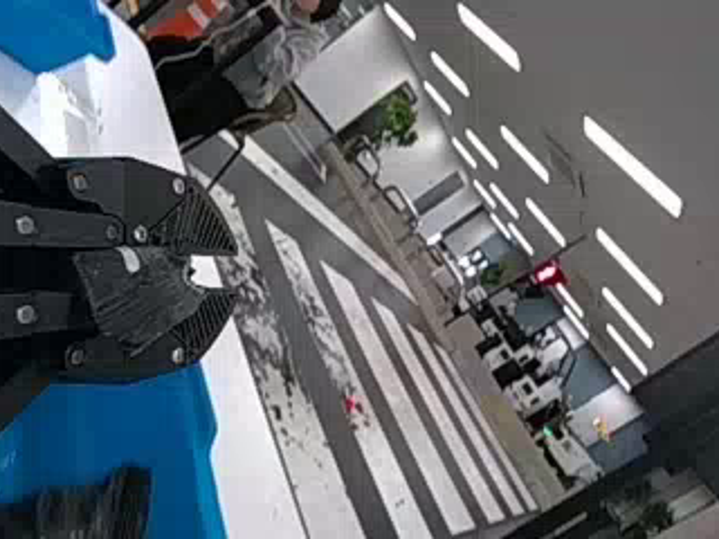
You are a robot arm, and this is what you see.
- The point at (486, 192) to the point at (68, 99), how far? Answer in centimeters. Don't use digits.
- eight hundred twenty-two centimetres
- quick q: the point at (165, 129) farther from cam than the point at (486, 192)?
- no
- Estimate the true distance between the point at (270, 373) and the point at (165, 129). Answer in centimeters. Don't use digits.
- one hundred sixty-two centimetres
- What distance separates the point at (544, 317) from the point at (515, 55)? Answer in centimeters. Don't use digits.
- five hundred forty-six centimetres
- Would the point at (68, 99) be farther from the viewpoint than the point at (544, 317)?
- no
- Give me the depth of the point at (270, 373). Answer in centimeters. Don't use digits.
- two hundred twenty-two centimetres
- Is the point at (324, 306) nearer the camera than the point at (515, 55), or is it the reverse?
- the point at (324, 306)
